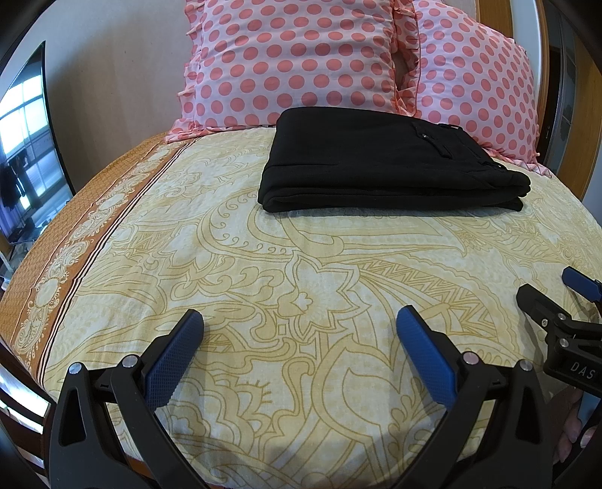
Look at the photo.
[INFO] true distance the yellow bedspread at 263,263 to point 410,278: 9 centimeters
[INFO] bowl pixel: Can't see any bowl
